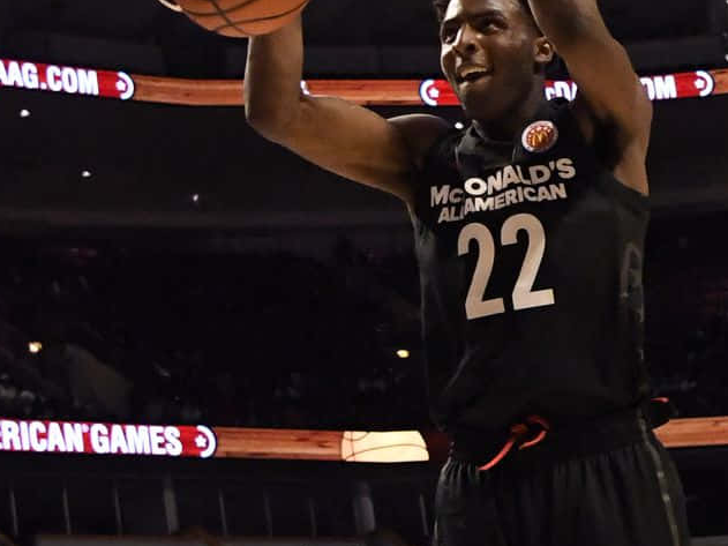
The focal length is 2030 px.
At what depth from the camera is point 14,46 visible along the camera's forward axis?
28.0 metres

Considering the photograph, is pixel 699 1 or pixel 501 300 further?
pixel 699 1

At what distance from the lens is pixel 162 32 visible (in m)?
30.1

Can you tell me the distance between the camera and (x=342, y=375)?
30672 millimetres

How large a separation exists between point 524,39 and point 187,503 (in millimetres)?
26584

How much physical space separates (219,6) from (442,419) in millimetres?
839

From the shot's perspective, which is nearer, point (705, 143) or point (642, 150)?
point (642, 150)

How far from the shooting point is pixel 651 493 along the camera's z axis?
3497mm

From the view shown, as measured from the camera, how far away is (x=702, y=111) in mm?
30860

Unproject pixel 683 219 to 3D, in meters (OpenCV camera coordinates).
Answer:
(5.35, -0.89, 33.82)

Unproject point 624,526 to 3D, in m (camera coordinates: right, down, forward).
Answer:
(0.45, 0.43, 3.46)

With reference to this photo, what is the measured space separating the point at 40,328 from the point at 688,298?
34.0ft

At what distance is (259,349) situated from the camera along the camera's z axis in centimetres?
3090

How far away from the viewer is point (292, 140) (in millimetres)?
3827

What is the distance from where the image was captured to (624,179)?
12.0 feet

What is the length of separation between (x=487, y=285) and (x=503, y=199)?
18 centimetres

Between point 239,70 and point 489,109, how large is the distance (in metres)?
25.7

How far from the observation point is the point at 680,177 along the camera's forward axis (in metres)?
33.7

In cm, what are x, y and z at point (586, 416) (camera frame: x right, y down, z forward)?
(39, 25, 352)

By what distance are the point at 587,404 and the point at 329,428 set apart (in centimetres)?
2601

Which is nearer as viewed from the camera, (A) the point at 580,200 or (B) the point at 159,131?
(A) the point at 580,200
